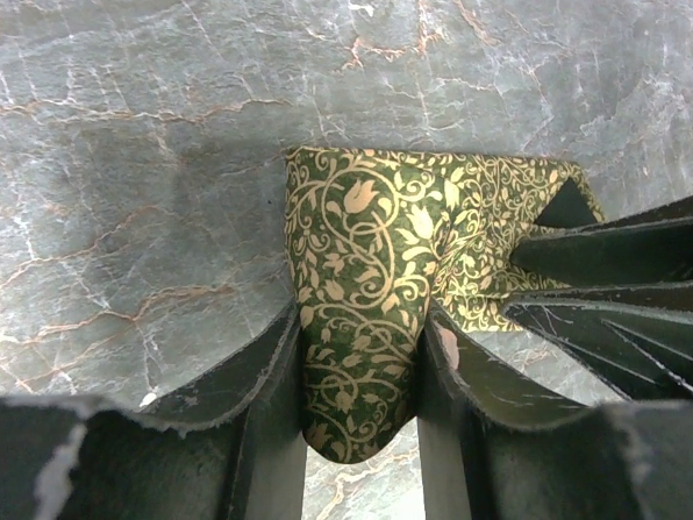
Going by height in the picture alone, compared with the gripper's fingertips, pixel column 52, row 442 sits lower.
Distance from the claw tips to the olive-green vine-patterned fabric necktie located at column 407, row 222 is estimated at 2.0 inches.
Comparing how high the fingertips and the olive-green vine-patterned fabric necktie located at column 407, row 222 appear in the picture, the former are lower.
